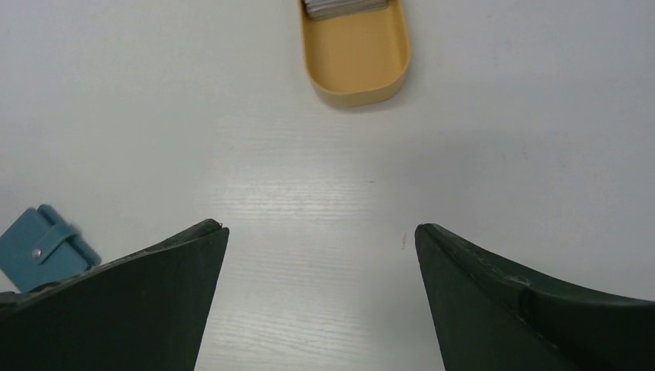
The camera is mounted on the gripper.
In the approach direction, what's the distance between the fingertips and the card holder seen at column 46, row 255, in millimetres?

85 mm

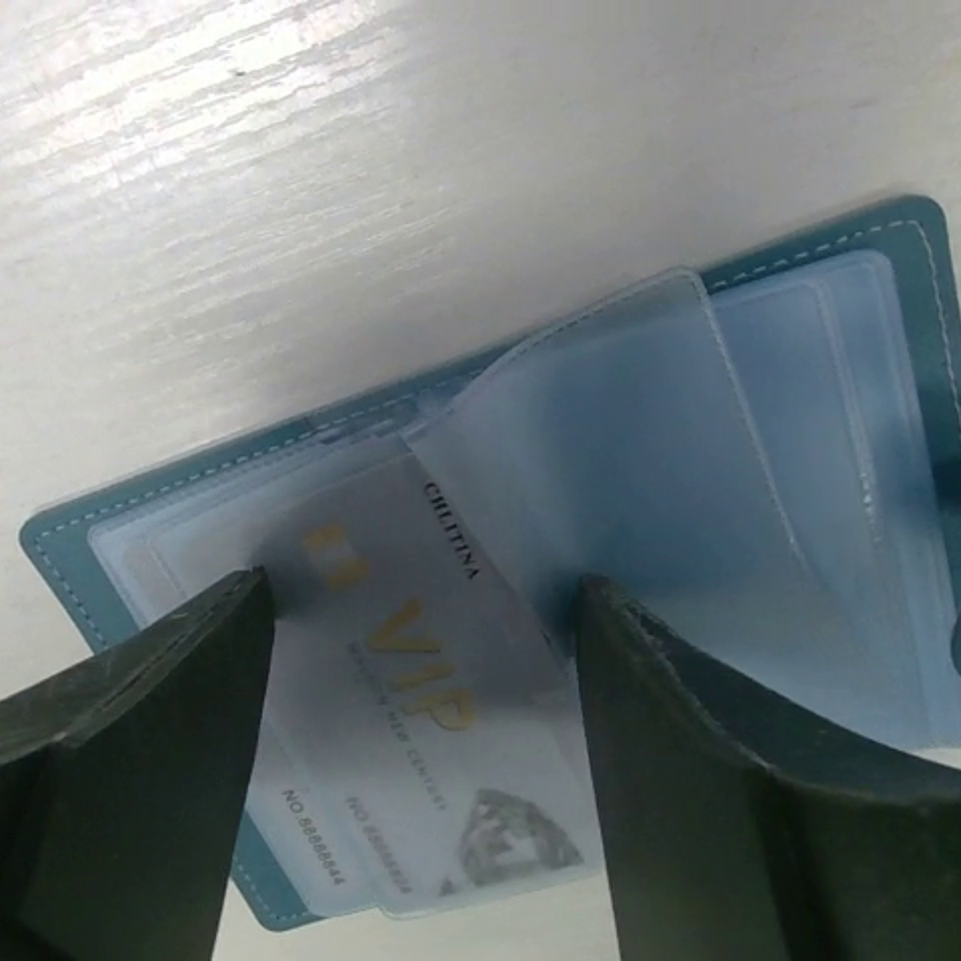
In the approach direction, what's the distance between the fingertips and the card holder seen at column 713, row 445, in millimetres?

12 mm

